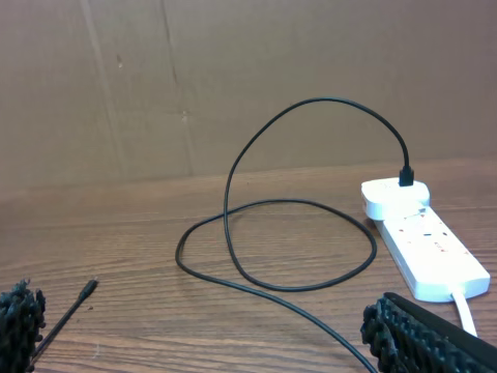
**Question:** How far apart sideways are the gripper tips and the socket @ (429, 244), and in what direction?
**Answer:** Right: 21.8 cm.

**Question:** Measured only along the gripper's pointing direction, how far away from the fingertips is the socket @ (429, 244)?
**Answer:** 21.3 cm.

